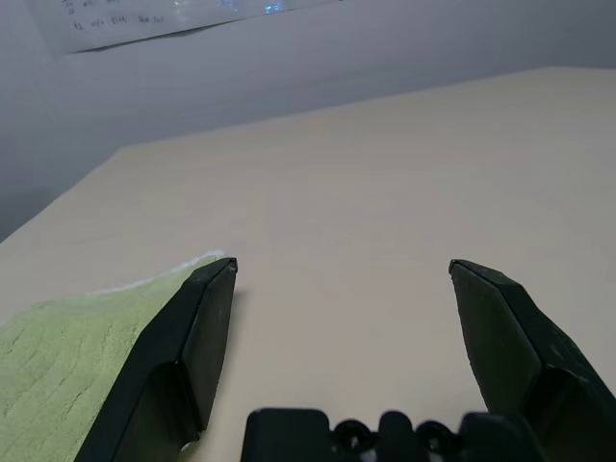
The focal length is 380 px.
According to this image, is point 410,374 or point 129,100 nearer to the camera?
point 410,374

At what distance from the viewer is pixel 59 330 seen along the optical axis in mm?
226

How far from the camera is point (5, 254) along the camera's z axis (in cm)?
50.7

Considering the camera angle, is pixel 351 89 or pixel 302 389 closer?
pixel 302 389

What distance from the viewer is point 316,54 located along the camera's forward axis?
3.688 ft

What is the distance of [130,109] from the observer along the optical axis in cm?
114.8

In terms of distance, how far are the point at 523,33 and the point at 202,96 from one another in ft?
3.19

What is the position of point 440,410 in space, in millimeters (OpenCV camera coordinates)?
(69, 92, 194)

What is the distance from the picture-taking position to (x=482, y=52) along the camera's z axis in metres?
1.12

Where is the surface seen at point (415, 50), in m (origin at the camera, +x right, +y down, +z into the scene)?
(0.327, -0.555, 1.125)

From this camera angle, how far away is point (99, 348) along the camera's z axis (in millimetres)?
209

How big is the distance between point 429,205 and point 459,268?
327 mm

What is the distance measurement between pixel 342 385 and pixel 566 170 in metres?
0.41

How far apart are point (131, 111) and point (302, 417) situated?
4.212ft

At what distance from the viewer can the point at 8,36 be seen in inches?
40.94

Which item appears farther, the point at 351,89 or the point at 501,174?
the point at 351,89

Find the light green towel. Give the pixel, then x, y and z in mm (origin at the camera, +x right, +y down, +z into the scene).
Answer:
(66, 356), at (-132, 67, 205)

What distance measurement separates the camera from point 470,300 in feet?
0.35
